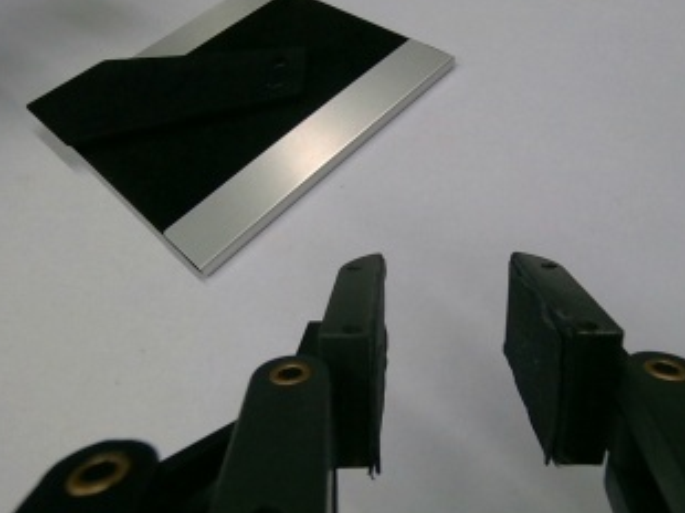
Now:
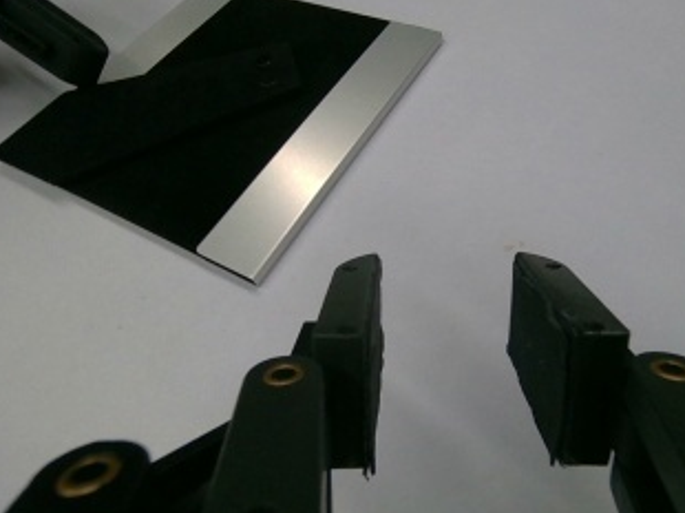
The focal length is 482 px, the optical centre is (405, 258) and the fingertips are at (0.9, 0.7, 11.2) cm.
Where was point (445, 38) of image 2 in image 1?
[457, 62]
